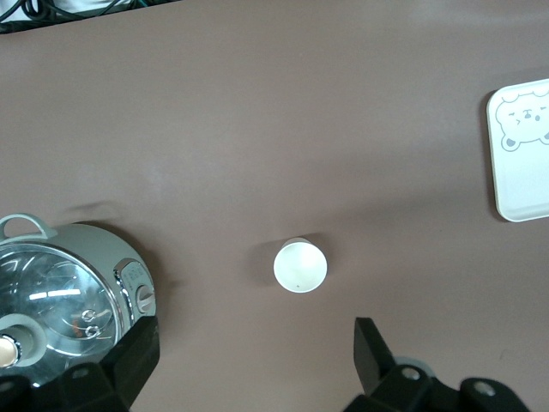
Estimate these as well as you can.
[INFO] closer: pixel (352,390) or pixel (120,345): pixel (120,345)
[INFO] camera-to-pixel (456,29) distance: 0.525 m
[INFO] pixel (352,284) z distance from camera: 0.576 m
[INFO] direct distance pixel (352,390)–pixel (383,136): 0.452 m
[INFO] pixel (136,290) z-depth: 0.481 m
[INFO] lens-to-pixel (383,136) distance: 0.546 m
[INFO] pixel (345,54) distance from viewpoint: 0.530 m
